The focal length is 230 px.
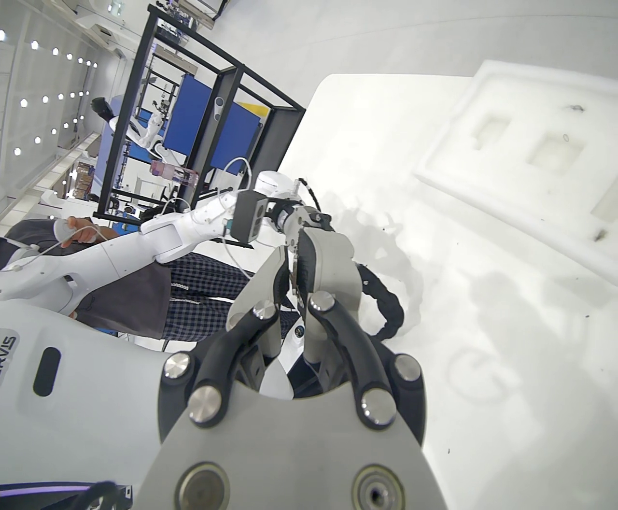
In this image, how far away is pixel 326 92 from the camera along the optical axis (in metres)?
0.676

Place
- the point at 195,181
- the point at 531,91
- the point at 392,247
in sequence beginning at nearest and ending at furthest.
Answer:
the point at 531,91 < the point at 392,247 < the point at 195,181

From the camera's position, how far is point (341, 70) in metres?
1.501

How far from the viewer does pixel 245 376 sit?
0.239 feet

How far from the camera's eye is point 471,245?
34.5 cm

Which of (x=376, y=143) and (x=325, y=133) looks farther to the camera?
(x=325, y=133)

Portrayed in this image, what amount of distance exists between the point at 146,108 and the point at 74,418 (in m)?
3.580

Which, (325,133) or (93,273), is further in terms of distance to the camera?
(325,133)

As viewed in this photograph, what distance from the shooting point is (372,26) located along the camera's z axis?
134.3 cm

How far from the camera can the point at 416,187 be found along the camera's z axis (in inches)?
16.80

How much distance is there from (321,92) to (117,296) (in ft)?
2.923

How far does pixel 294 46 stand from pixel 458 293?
2564 millimetres

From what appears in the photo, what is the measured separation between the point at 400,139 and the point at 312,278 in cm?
47.2

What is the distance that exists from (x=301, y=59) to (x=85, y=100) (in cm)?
588.9

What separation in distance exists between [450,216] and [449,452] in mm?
362

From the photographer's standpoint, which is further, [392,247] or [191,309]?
[191,309]

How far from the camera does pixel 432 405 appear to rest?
0.345m

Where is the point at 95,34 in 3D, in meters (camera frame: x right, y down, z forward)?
(-4.532, -4.663, 4.402)

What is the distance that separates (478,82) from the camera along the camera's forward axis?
33.2 centimetres

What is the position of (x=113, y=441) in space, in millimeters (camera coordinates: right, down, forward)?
(-260, 266, 288)

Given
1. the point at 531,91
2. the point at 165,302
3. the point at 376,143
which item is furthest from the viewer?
the point at 165,302

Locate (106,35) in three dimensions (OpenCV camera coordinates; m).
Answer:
(-4.365, -4.691, 4.524)

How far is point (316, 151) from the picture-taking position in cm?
66.0
